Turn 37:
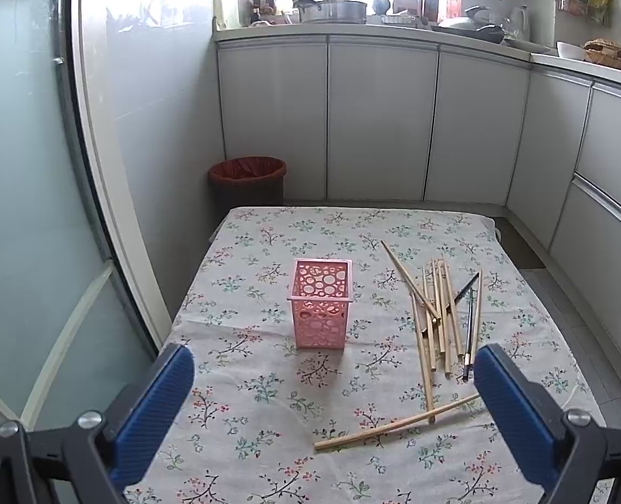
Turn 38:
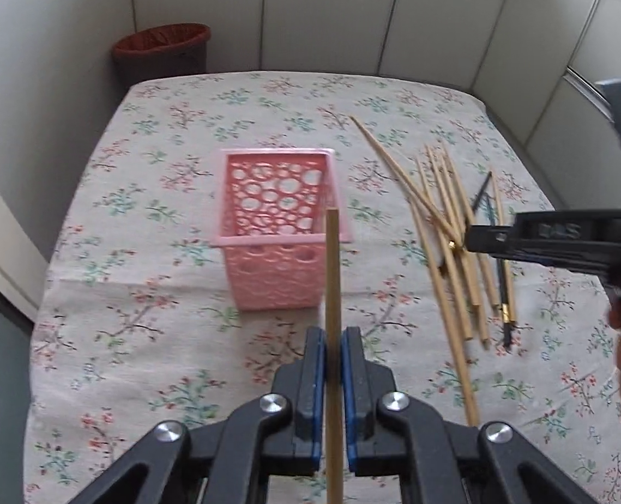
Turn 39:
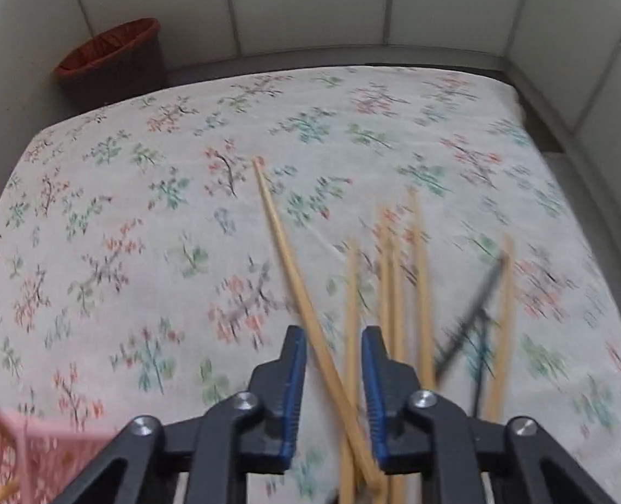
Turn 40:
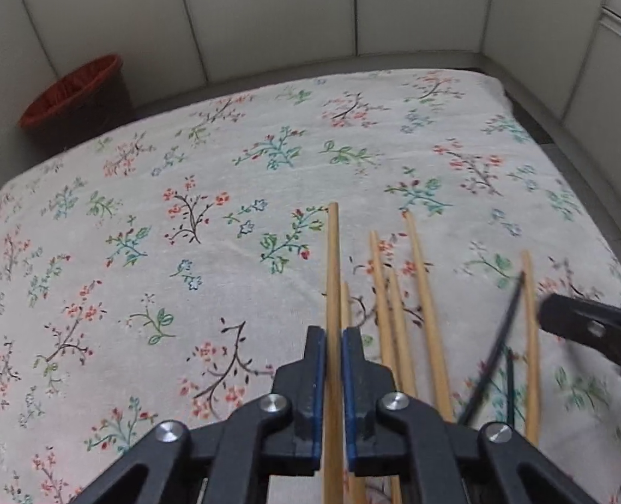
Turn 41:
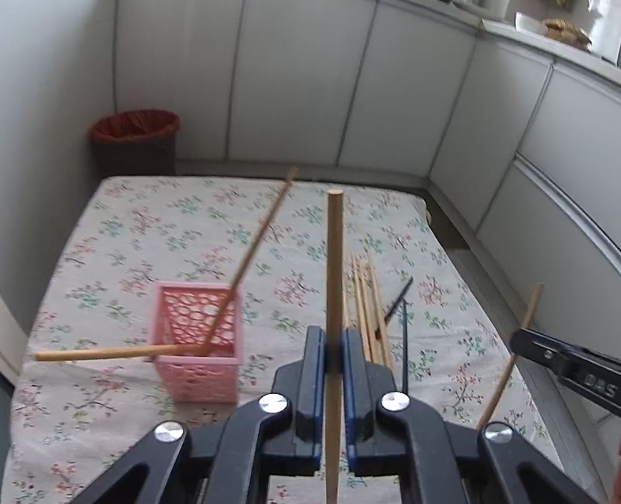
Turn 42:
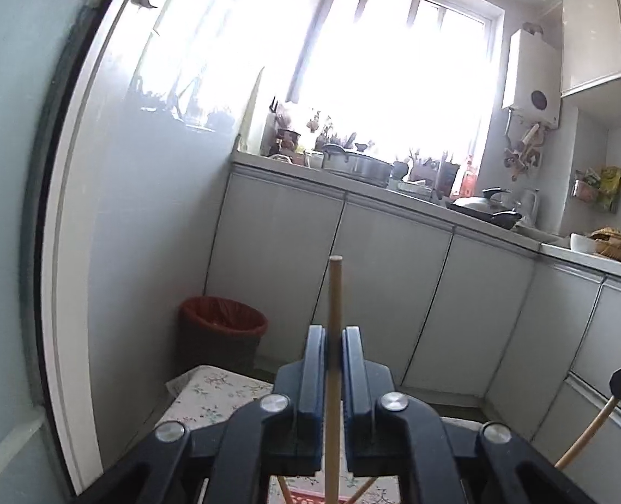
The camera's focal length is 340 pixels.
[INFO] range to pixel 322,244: 110.8 cm
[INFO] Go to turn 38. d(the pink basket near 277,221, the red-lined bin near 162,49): 62.1 cm
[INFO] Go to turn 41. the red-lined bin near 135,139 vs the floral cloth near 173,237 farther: The red-lined bin
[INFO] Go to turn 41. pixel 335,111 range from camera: 105.7 cm
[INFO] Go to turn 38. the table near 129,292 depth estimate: 24.8 cm
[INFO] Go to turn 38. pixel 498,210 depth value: 34.7 cm
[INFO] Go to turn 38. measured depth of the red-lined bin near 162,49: 59.2 cm
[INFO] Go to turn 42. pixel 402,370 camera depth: 117.8 cm
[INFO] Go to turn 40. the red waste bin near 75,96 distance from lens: 44.3 cm
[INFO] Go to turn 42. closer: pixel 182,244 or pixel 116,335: Pixel 116,335
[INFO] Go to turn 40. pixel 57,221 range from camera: 23.1 cm
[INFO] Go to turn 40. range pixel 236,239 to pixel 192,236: 3.1 cm
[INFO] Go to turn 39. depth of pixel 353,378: 17.5 cm
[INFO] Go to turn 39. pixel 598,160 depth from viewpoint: 52.9 cm
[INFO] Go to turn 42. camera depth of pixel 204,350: 86.2 cm
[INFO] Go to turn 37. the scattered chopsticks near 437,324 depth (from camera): 46.1 cm
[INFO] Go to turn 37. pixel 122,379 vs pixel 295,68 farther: Pixel 295,68
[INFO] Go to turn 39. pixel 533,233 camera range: 21.3 cm
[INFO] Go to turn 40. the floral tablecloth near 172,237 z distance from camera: 20.8 cm
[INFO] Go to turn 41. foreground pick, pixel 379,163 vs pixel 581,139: Pixel 581,139
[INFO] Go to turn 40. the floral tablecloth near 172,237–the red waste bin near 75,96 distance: 49.0 cm
